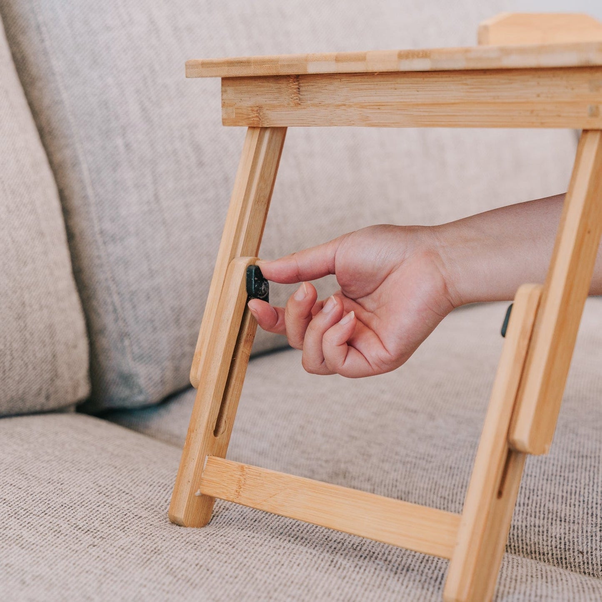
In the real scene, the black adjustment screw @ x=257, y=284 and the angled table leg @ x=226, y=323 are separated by 3.4 cm, point to point.
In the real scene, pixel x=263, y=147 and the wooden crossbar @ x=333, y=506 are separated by 24.7 cm, point to point.
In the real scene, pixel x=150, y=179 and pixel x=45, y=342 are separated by 17.2 cm, point to point.
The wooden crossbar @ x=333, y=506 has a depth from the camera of 62.2 cm.
